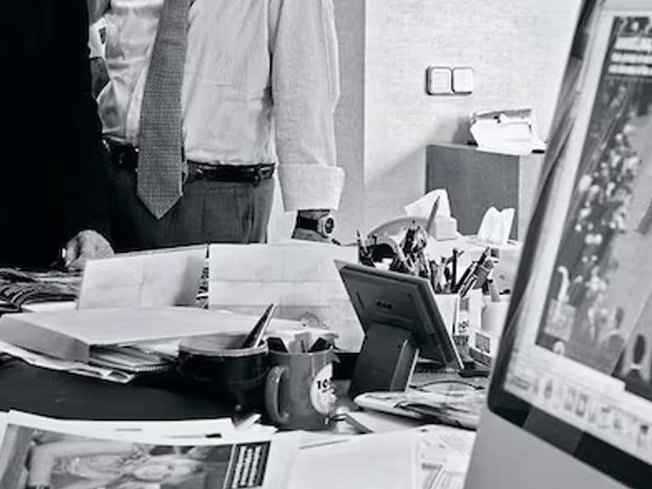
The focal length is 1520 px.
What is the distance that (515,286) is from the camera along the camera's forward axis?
3.55ft

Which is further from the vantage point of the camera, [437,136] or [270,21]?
[437,136]

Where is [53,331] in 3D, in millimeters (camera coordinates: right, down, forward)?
(-322, 103, 1789)

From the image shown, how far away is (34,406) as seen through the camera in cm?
156

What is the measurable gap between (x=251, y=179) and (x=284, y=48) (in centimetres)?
28

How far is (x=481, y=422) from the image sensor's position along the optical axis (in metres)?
1.09

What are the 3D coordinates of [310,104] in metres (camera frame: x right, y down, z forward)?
(-0.03, -0.29, 3.14)

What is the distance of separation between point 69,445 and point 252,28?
1.96 meters

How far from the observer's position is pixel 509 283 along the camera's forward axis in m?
2.04

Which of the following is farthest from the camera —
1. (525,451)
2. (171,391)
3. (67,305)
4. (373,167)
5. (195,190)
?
(373,167)

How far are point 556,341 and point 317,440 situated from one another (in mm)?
547

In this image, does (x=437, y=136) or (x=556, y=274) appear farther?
(x=437, y=136)

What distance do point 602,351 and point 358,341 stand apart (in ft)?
3.15

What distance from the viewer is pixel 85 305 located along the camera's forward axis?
1.99 metres

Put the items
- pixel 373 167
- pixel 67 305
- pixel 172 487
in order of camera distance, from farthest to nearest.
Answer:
pixel 373 167
pixel 67 305
pixel 172 487

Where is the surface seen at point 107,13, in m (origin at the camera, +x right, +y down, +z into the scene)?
(-0.47, -0.50, 3.26)

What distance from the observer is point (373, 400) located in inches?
64.8

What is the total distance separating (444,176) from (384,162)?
199mm

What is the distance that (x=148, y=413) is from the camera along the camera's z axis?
156cm

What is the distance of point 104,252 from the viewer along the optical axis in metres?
2.59

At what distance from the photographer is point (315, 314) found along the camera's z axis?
195cm

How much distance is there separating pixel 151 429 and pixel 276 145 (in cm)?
182
